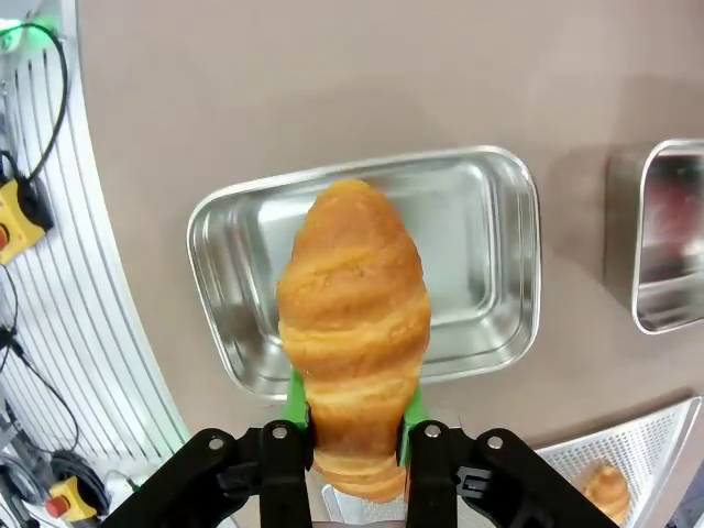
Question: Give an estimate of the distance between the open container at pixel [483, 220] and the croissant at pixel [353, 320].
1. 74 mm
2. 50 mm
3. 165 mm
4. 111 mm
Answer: 3.

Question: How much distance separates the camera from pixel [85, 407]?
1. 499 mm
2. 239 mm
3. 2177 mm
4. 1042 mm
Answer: 1.

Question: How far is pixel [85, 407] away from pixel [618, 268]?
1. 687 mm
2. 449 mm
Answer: 1.

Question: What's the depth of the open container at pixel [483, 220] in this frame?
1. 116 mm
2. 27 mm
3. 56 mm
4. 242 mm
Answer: 4.

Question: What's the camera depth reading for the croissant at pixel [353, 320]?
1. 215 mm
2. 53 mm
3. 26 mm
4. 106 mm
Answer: 4.

